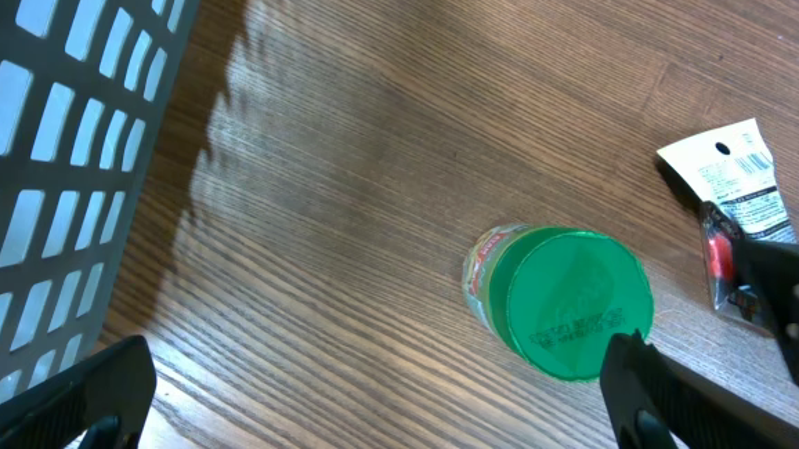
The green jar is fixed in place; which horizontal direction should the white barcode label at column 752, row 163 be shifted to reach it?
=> left
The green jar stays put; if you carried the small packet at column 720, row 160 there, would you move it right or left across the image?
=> left
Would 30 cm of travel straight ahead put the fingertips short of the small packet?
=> nope
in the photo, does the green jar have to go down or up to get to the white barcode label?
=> up
